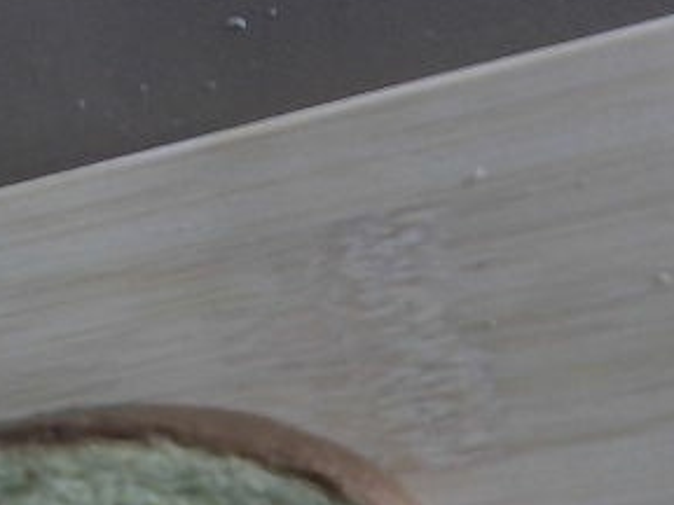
The picture puts point (125, 78) at a depth of 7.3 in.
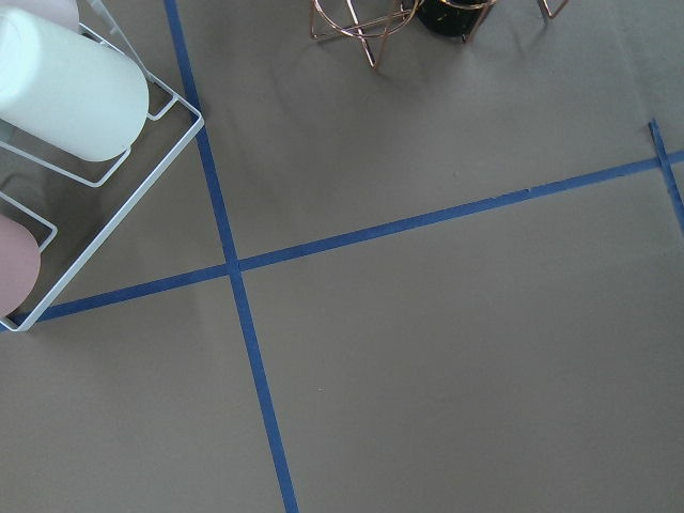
The picture puts point (134, 130) at a depth of 12.9 in.
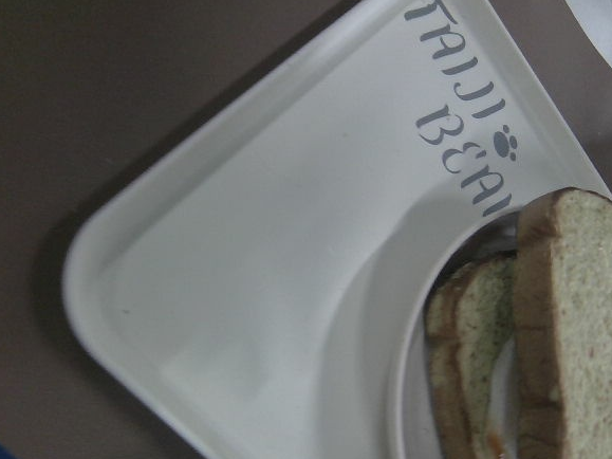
The picture puts point (573, 90) at a depth of 12.4 in.
